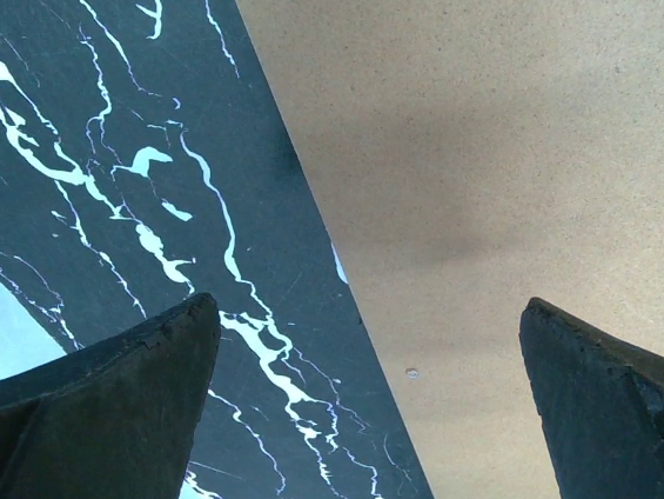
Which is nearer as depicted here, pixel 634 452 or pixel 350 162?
pixel 634 452

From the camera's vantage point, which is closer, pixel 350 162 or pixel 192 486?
pixel 350 162

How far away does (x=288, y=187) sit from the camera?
6.76 inches

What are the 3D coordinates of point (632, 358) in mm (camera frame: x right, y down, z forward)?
(57, 21, 91)

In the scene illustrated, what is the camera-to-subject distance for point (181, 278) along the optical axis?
0.205m

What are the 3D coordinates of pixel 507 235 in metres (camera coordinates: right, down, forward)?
(0.059, -0.005, 0.167)

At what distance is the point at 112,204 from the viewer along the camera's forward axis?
18.9cm

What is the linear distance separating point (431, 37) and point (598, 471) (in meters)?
0.111

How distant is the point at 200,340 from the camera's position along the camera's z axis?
13.5 cm

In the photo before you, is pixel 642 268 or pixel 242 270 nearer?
pixel 642 268

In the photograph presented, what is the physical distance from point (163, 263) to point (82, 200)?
36mm

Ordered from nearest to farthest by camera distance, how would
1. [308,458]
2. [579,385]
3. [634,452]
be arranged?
[634,452], [579,385], [308,458]

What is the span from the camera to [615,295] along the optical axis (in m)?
0.174

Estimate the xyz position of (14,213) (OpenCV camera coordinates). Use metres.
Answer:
(-0.119, -0.014, 0.200)

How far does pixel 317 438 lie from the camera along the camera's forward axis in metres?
0.256

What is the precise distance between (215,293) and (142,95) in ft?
0.265

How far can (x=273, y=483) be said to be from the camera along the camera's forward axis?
0.948ft

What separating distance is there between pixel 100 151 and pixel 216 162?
4.0 centimetres

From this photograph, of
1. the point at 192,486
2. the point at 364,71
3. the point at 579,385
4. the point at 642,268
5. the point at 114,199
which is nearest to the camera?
the point at 579,385

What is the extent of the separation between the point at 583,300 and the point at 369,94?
107mm

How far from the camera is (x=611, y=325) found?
0.182 m

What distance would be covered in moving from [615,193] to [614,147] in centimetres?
1.6

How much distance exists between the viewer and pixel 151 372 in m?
0.108
